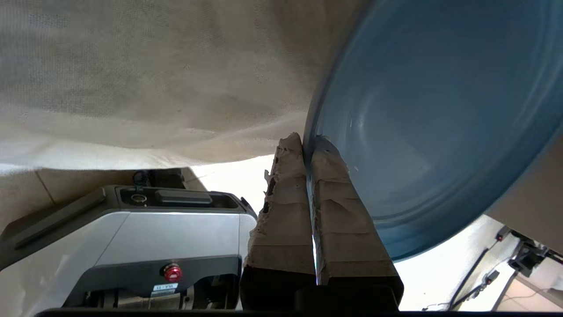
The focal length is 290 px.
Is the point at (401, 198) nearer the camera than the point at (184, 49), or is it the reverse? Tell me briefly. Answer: The point at (184, 49), it seems.
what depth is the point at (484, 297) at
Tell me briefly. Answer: Looks like 2543 millimetres.
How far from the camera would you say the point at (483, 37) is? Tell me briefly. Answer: Estimated at 168 millimetres.
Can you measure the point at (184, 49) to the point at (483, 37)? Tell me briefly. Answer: Roughly 170 millimetres.
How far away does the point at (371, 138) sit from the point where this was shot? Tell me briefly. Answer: Maybe 181 millimetres.
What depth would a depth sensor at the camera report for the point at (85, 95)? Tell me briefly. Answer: I'd say 128 millimetres.
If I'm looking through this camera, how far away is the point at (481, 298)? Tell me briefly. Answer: Looks like 2500 millimetres.
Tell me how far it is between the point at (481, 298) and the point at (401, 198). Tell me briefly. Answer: Approximately 3083 millimetres.
